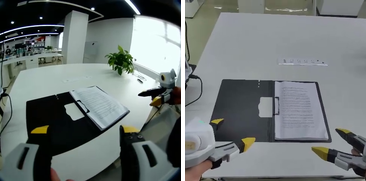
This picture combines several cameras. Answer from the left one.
(1) Of the folder located at (54, 117) and pixel (68, 140), which sits deeper in the scene?
A: pixel (68, 140)
B: the folder located at (54, 117)
Solution: B: the folder located at (54, 117)
(2) What's the z-distance of pixel (50, 26) from the camera?
A: 48.1 ft
B: 13.7 ft
C: 25.7 ft
Solution: B: 13.7 ft
(3) Judge whether pixel (118, 34) lies more than 15 ft away from the camera.
A: Yes
B: No
Solution: B: No
(4) What's the depth of pixel (17, 71) in this frame?
A: 8.2 ft
B: 18.0 ft
Solution: A: 8.2 ft
(5) What's the distance to pixel (112, 43) from the camera position?
A: 4.3 ft
B: 8.3 ft
Solution: B: 8.3 ft
(6) Identify the one closer to the camera: pixel (103, 38) or pixel (48, 67).
A: pixel (103, 38)
B: pixel (48, 67)
Solution: B: pixel (48, 67)
